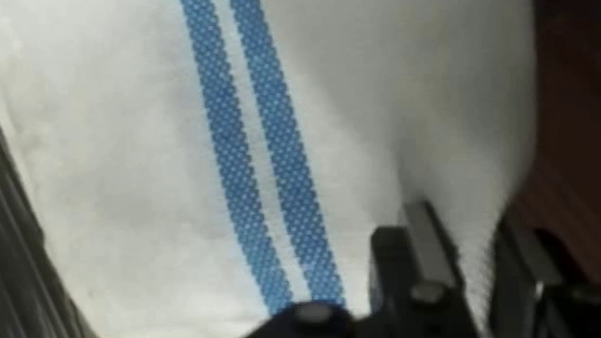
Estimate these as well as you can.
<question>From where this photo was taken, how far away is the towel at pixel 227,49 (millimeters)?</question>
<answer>about 182 millimeters</answer>
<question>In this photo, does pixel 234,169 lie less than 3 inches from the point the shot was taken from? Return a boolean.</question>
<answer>false</answer>
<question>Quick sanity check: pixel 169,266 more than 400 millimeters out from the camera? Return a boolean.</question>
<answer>false</answer>
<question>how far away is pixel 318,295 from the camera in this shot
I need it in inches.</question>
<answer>about 7.4 inches</answer>
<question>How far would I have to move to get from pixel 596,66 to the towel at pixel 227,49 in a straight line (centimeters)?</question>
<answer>about 33.2 centimeters</answer>
